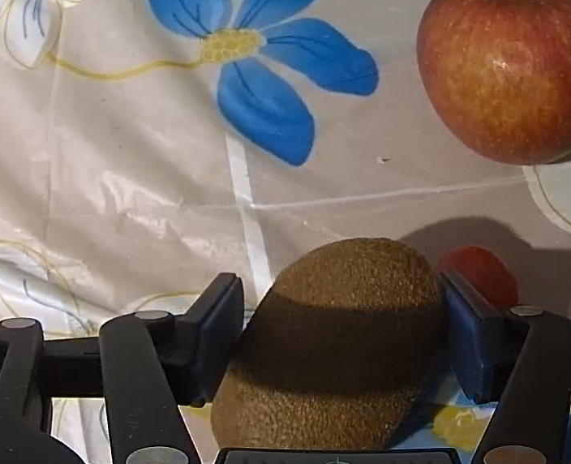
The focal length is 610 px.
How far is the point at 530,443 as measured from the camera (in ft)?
0.211

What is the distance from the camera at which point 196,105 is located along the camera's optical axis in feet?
0.689

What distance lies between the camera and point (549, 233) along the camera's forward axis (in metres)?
0.192

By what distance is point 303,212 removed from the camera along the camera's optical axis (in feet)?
0.646

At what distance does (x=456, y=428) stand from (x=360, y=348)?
0.071m

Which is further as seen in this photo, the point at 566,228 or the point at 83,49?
the point at 83,49

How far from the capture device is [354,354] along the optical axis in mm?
123

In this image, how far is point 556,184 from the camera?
0.198 metres

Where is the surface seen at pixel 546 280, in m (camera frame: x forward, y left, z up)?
(0.187, -0.085, -0.018)

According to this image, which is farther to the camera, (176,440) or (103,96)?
(103,96)

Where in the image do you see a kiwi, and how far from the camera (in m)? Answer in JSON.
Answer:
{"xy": [334, 350], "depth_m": 0.123}

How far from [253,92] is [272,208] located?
1.78 inches

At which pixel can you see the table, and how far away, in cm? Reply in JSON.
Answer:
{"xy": [10, 172], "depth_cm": 20.4}

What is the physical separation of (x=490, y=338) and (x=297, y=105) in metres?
0.130

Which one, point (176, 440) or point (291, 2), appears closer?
point (176, 440)

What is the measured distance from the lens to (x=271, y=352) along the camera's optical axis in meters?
0.125

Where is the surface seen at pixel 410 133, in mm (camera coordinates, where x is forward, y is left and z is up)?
(206, -44, 34)

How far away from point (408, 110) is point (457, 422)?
10.8 centimetres

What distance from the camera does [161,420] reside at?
75 millimetres

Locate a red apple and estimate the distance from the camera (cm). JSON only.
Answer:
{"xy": [517, 66], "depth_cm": 15.4}
